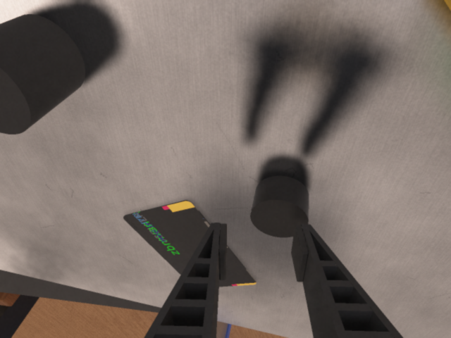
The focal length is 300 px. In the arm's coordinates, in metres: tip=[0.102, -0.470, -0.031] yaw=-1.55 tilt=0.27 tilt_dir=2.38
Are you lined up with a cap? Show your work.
Cap: at (280, 205)
Spot straight below the gripper: (265, 206)
Gap right in the picture ≈ 0.007 m
Gap up in the picture ≈ 0.002 m
Picture right, in the arm's axes = (cos(yaw), sin(yaw)) = (cos(-1.55), sin(-1.55)) = (0.021, -1.000)
Picture up, in the arm's axes = (-sin(yaw), cos(yaw)) = (1.000, 0.021)
Move = gap right · picture right + gap up · picture up = 0.007 · (0.021, -1.000) + 0.002 · (1.000, 0.021) = (0.002, -0.007) m
New position = tip + move = (0.102, -0.470) + (0.002, -0.007) = (0.104, -0.477) m
Distance to move = √(0.002² + (-0.007)²) = 0.007 m
Lined up (within 0.02 m)? 0.007 < 0.02, so yes
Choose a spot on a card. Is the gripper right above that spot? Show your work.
Card: at (182, 238)
Spot straight below the gripper: (265, 206)
Gap right in the picture ≈ -0.049 m
Gap up in the picture ≈ -0.058 m
Picture right, in the arm's axes = (cos(yaw), sin(yaw)) = (cos(-1.55), sin(-1.55)) = (0.021, -1.000)
Picture up, in the arm's axes = (-sin(yaw), cos(yaw)) = (1.000, 0.021)
Move = gap right · picture right + gap up · picture up = -0.049 · (0.021, -1.000) + (-0.058) · (1.000, 0.021) = (-0.059, 0.048) m
New position = tip + move = (0.102, -0.470) + (-0.059, 0.048) = (0.043, -0.422) m
Distance to move = √((-0.059)² + 0.048²) = 0.076 m
Lined up (within 0.02 m)? 0.076 ≥ 0.02, so no
